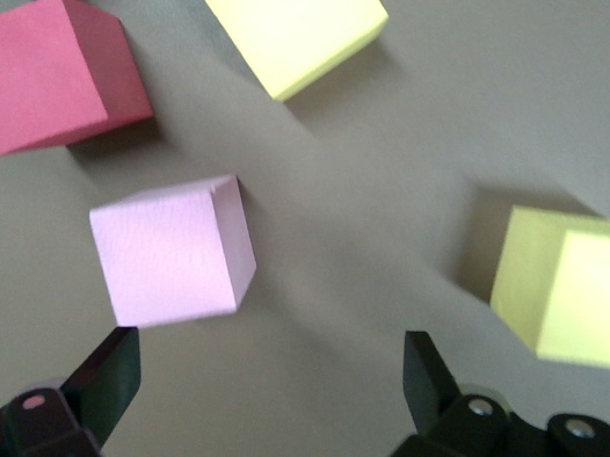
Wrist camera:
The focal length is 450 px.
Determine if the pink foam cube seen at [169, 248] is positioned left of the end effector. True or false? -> True.
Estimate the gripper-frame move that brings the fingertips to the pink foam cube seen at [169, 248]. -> Left: 0.051 m; up: 0.028 m; forward: 0.048 m.
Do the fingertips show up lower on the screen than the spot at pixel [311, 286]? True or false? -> True.
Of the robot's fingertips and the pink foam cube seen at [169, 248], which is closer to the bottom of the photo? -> The robot's fingertips.
